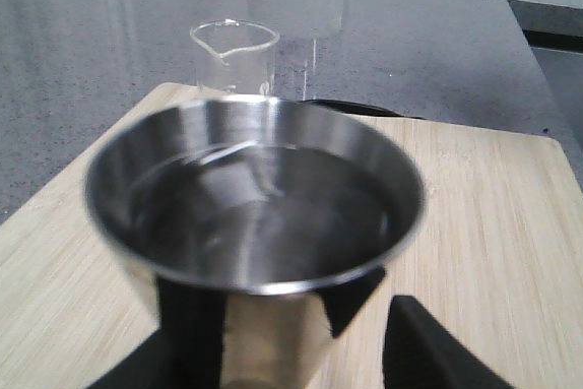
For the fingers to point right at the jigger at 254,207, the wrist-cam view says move up.
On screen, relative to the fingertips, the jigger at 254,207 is higher.
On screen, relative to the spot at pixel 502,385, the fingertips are higher.
